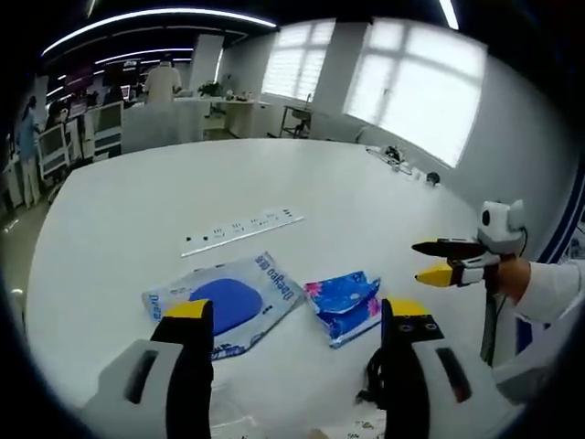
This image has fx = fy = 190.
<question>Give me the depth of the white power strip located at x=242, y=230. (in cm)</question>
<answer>37.1 centimetres or so.</answer>
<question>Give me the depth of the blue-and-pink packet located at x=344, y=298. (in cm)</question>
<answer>28.7 centimetres or so.</answer>
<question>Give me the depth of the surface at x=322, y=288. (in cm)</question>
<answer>30.0 centimetres or so.</answer>
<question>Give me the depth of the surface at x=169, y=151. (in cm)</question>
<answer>60.2 centimetres or so.</answer>
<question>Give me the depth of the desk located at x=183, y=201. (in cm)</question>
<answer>39.3 centimetres or so.</answer>
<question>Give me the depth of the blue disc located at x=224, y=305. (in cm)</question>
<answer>22.8 centimetres or so.</answer>
